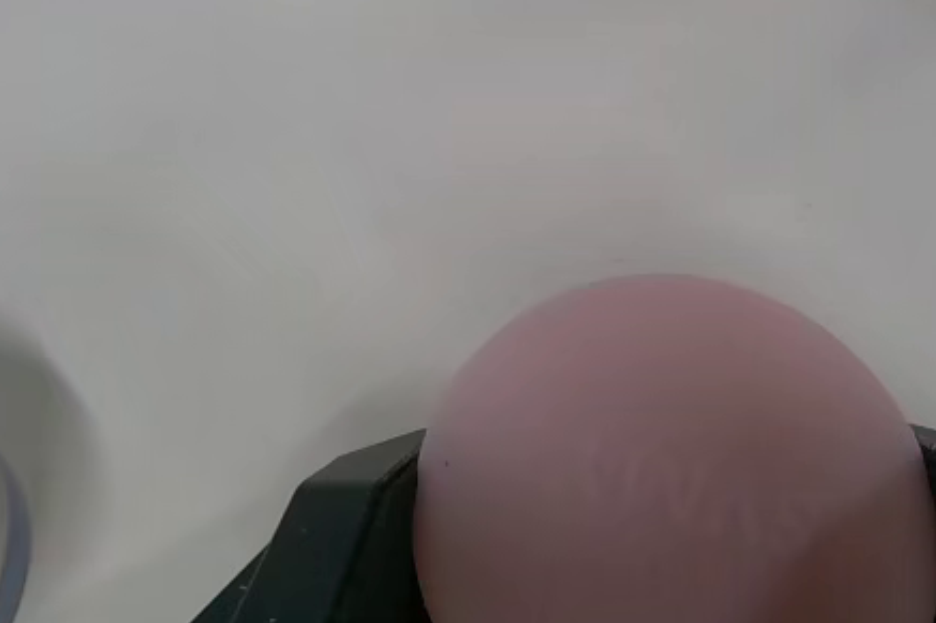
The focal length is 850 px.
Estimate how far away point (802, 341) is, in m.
0.087
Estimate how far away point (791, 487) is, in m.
0.077
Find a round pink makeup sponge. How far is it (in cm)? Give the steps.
Location: (677, 529)
Endpoints: (433, 617), (920, 459)
Size in pixels = sqrt((920 - 433)^2 + (617 - 459)^2) = 512 px
Actual size: about 4.9 cm
Distance = focal length * actual size / size in pixels = 850 * 4.9 / 512 = 8.1 cm
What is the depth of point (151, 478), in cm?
10.5
